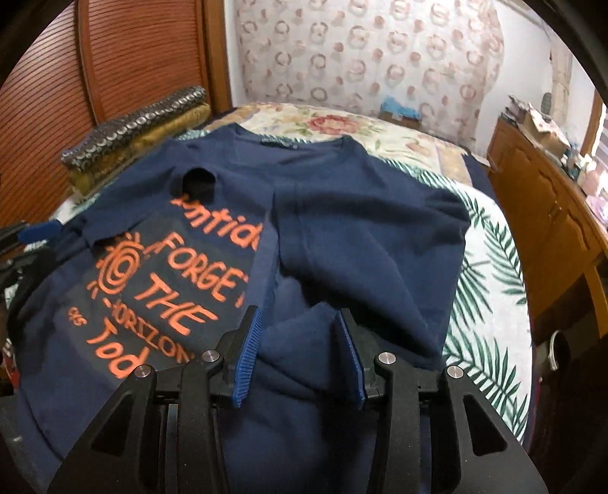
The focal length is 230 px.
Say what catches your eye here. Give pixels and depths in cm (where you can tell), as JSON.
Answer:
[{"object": "cluttered wooden cabinet", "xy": [543, 213]}, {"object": "navy T-shirt", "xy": [361, 228], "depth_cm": 17.1}]

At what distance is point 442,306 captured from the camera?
12.6 cm

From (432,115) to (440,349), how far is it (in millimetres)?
1963

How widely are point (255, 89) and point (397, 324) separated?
7.485 ft

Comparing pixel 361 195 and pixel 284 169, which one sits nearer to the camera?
pixel 361 195

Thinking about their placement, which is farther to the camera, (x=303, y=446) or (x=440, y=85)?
(x=440, y=85)

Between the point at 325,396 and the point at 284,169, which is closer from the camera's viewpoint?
the point at 325,396

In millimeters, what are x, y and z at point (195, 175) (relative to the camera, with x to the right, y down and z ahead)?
(-95, -71, 198)

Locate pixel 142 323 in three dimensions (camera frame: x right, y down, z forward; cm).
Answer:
(-10.0, 4.6, 12.3)

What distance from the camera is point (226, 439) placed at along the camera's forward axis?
0.09 m

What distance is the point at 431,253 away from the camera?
0.511 ft

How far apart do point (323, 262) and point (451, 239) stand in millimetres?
111

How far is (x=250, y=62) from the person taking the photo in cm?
154.7

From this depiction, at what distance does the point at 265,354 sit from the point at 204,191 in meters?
0.17

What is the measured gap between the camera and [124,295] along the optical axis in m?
0.13

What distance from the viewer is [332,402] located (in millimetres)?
98

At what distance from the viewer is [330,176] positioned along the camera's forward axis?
228mm

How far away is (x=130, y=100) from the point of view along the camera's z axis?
62.4cm
